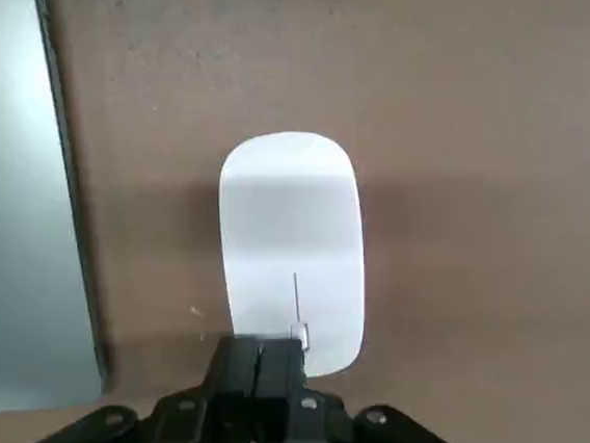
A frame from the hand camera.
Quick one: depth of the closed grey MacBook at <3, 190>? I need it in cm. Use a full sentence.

The distance from the camera to the closed grey MacBook at <3, 190> is 16.4 cm.

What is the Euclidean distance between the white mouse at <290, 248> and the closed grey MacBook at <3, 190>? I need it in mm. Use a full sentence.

Measured point to point, the white mouse at <290, 248> and the closed grey MacBook at <3, 190> are 122 mm apart.

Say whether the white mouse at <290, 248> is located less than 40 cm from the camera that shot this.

yes

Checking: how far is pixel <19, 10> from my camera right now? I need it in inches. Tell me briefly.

Along the camera's viewing axis, pixel <19, 10> is 6.0 in out.

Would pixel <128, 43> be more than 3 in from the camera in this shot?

yes

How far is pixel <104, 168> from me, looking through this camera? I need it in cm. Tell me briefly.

Pixel <104, 168> lies at roughly 17.2 cm from the camera.

